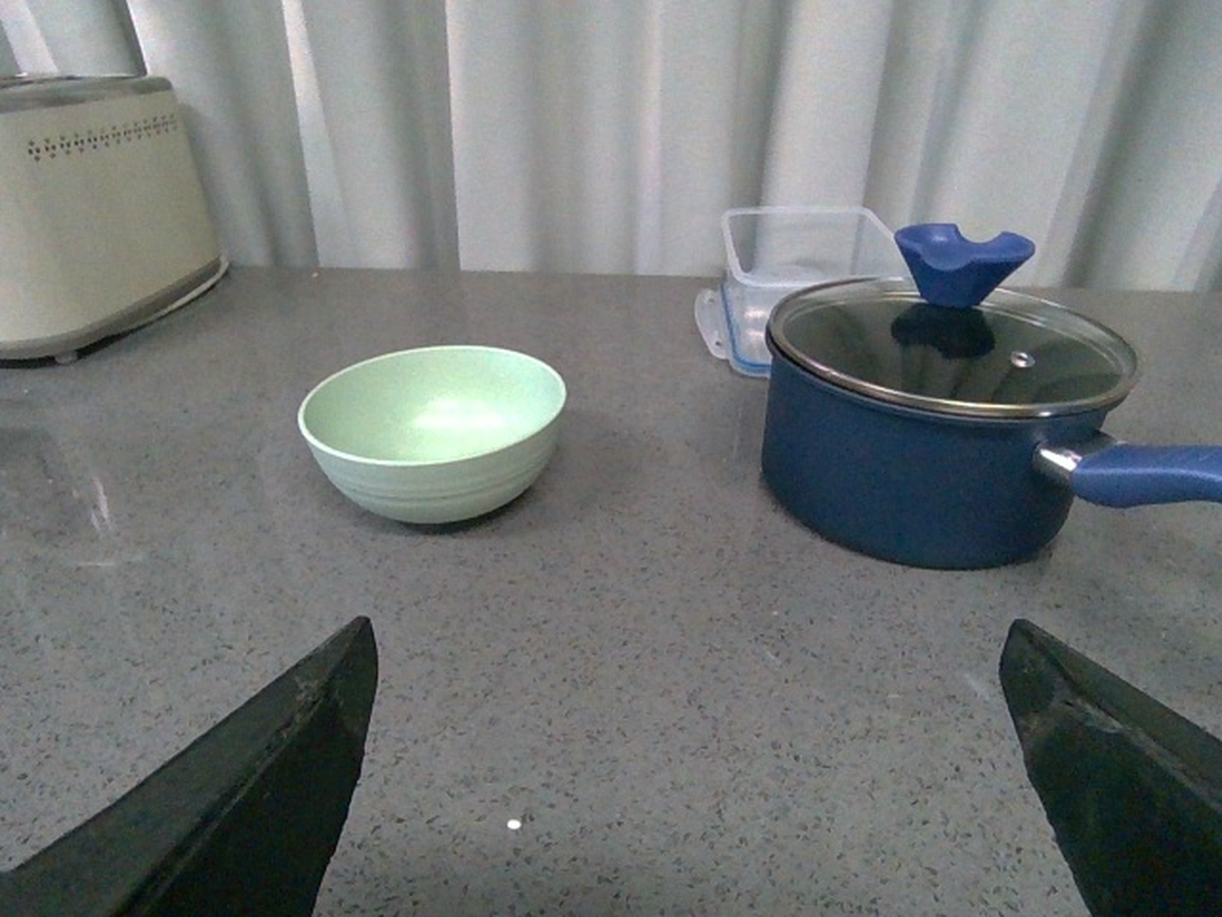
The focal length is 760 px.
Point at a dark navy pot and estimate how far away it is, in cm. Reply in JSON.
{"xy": [946, 430], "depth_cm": 31.8}
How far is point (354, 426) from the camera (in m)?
0.416
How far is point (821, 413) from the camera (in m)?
0.351
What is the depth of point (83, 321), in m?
0.582
